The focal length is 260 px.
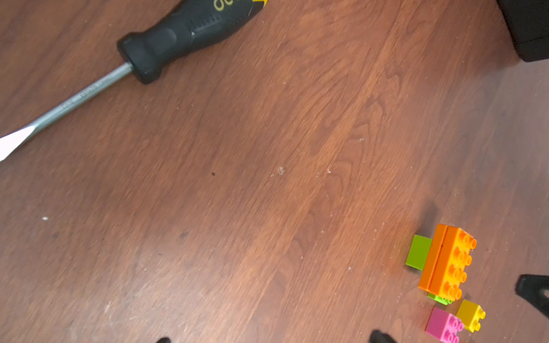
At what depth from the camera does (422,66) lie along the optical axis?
26.6 cm

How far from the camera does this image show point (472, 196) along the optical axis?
12.73 inches

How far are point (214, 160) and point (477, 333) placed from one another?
437 mm

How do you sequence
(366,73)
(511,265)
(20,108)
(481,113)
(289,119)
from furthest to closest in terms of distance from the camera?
(511,265) → (481,113) → (366,73) → (289,119) → (20,108)

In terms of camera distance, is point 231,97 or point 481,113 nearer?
point 231,97

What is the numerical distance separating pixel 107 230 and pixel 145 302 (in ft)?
0.155

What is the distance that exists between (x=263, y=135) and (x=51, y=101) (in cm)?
11.5

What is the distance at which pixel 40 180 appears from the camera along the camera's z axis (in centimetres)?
13.0

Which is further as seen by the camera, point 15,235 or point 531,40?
point 531,40

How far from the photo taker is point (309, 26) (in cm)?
20.0

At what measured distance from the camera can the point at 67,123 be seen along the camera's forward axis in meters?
0.134

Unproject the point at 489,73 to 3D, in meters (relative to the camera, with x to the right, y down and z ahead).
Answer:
(0.265, -0.112, 0.329)

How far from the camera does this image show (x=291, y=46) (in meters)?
0.194

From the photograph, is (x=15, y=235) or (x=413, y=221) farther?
(x=413, y=221)

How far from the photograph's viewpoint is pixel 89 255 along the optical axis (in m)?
0.140

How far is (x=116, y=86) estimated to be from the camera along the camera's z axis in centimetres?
14.4

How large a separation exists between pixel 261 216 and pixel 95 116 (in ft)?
0.370

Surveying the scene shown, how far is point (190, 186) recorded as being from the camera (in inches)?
6.47

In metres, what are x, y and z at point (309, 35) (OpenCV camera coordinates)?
(0.026, -0.093, 0.201)

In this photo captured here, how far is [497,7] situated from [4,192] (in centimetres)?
48.6

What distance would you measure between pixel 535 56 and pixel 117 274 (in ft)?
1.705

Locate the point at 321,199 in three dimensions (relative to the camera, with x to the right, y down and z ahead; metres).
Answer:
(0.038, 0.023, 0.213)

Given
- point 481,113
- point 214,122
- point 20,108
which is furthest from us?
point 481,113
